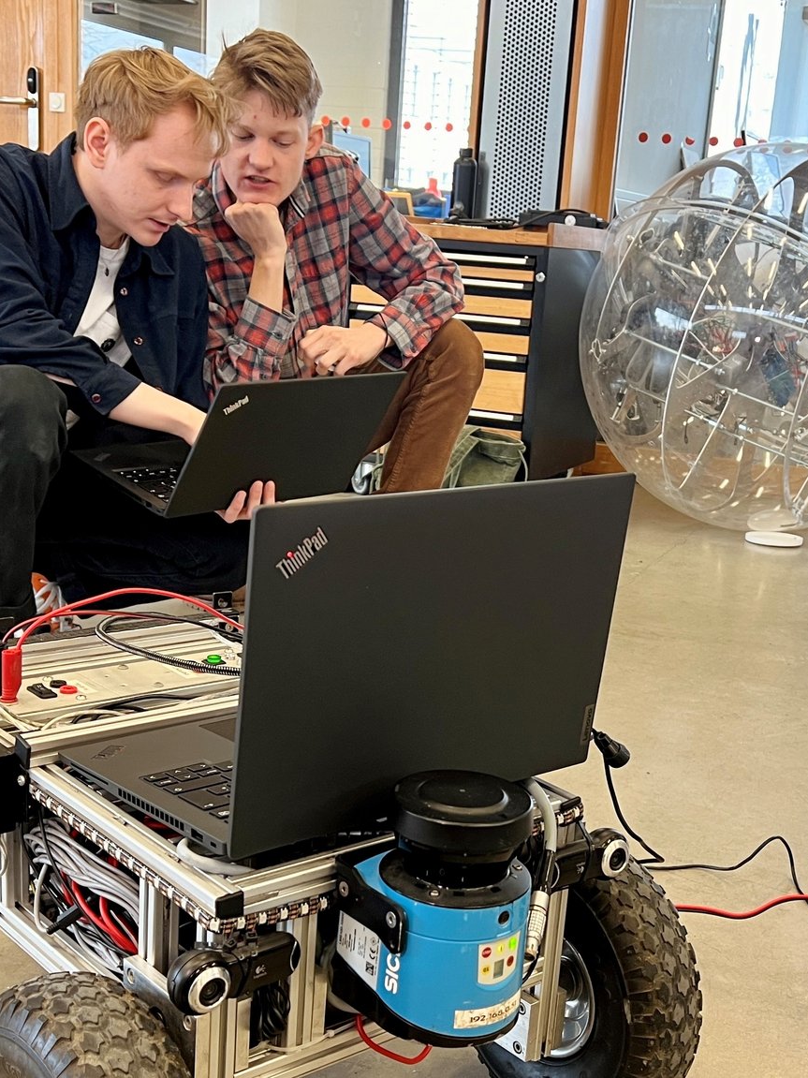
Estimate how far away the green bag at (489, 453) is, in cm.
338.5
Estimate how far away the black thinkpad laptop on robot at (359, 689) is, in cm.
84.9
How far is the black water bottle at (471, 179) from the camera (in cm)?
397.7
